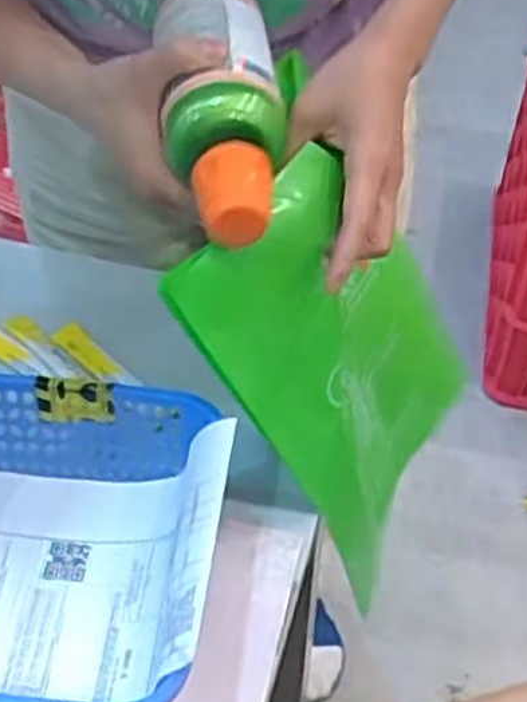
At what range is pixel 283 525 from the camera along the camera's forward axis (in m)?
0.588

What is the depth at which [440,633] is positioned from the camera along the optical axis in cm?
135.0

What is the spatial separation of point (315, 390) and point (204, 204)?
0.492 feet

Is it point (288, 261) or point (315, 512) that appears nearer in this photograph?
point (288, 261)

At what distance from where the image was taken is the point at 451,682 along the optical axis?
131.1 cm

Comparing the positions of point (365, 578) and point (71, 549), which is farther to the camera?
point (365, 578)

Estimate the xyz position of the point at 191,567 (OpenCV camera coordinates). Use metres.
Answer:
(-0.037, 0.109, 0.478)

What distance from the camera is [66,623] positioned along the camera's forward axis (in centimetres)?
53.0

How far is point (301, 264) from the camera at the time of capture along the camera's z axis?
0.547 m

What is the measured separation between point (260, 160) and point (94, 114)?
11.9cm

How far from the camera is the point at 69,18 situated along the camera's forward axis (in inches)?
25.71

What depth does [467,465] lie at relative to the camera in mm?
1546

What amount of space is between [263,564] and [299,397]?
0.336 feet

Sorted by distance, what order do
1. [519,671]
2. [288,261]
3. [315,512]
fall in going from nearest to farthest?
[288,261], [315,512], [519,671]

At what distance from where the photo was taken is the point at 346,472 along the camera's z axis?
62.7 centimetres

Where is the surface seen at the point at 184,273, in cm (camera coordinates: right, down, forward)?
(-4.1, -4.0, 49.7)

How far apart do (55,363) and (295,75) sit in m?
0.249

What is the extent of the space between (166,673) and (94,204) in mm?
465

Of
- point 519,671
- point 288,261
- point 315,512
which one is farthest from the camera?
point 519,671

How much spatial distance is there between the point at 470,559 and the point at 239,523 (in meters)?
0.942

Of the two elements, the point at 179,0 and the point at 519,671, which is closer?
the point at 179,0

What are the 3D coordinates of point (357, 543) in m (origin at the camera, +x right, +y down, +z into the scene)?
(0.062, 0.129, 0.637)

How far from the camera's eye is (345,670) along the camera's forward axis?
4.173ft
